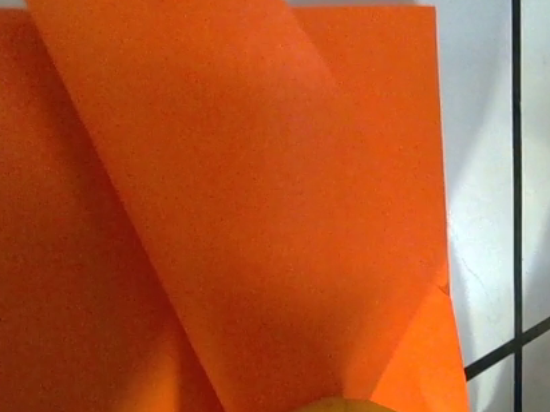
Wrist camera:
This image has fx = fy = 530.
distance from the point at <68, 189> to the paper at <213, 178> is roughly 1.8cm
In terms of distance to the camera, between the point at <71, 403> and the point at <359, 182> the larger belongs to the point at <359, 182>.
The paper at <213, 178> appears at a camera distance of 7.3cm.
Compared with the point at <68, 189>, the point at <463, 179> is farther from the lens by 4.6cm.
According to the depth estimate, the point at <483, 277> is 11.9cm from the camera.
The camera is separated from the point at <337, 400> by 8.6cm.
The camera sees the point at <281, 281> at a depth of 8.1cm.
